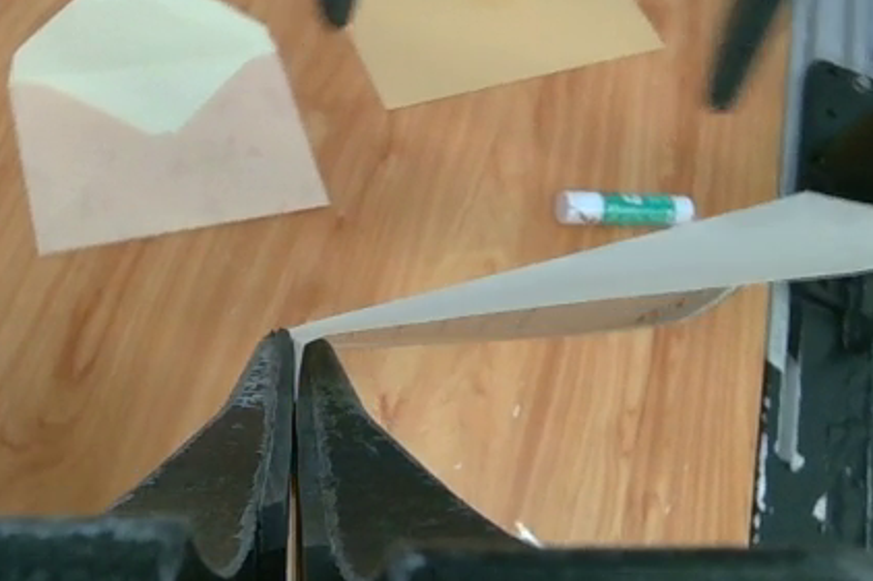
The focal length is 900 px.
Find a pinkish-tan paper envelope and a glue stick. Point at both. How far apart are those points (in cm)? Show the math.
Pinkish-tan paper envelope: pixel (156, 116), depth ≈ 51.6 cm
Glue stick: pixel (582, 205), depth ≈ 52.3 cm
Offset across the image ≈ 25.3 cm
Depth offset = 52.3 - 51.6 = 0.7 cm
Total distance = sqrt(offset across the image^2 + depth offset^2) = sqrt(25.3^2 + 0.7^2) = 25.3 cm
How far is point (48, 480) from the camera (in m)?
0.417
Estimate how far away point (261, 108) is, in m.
0.532
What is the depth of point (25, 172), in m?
0.486
